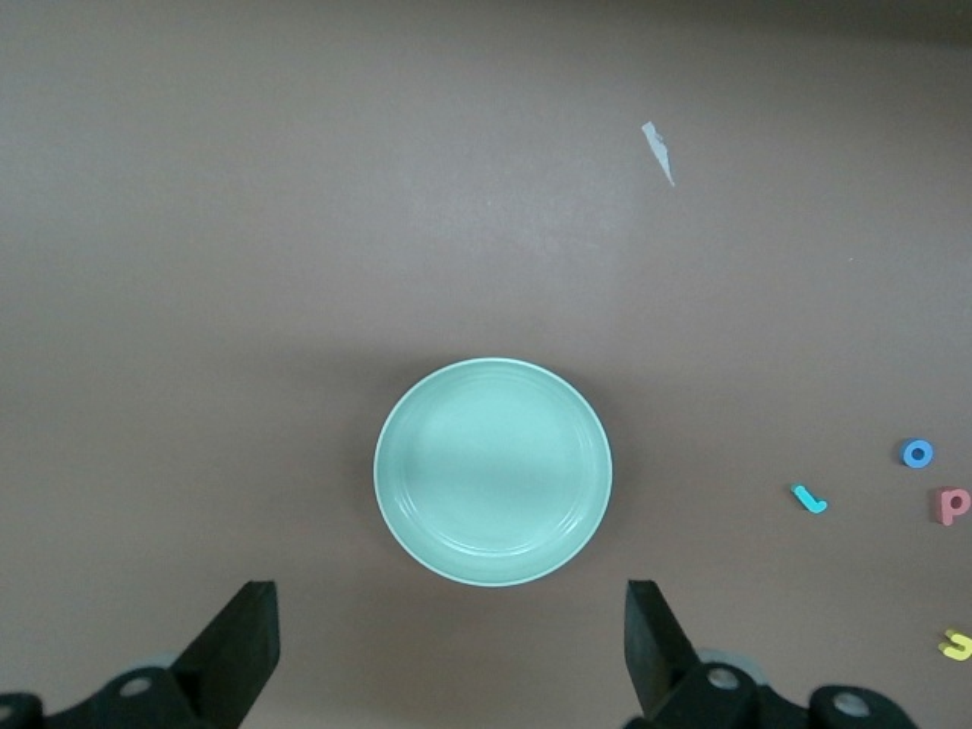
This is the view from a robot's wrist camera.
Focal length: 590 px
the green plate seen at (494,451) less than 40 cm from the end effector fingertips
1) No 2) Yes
2
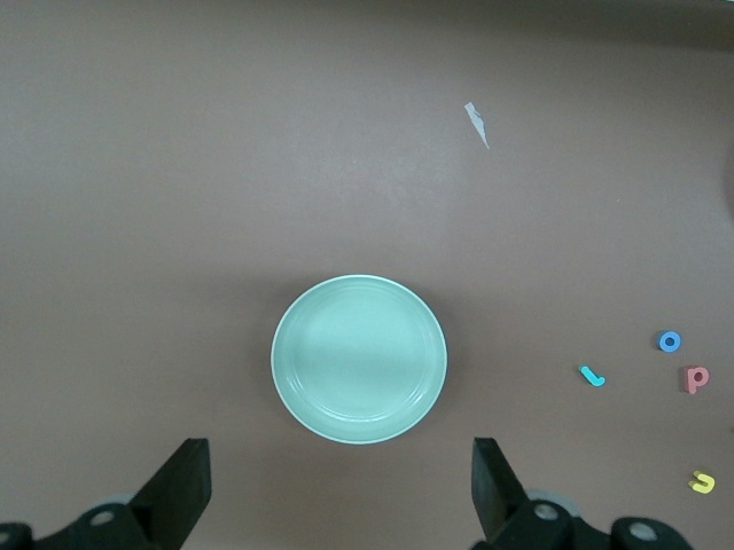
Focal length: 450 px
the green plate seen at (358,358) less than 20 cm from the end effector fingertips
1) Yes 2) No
2
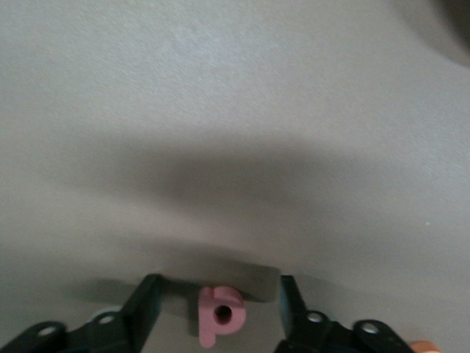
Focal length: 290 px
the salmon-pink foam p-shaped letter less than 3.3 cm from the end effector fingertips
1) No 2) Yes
2
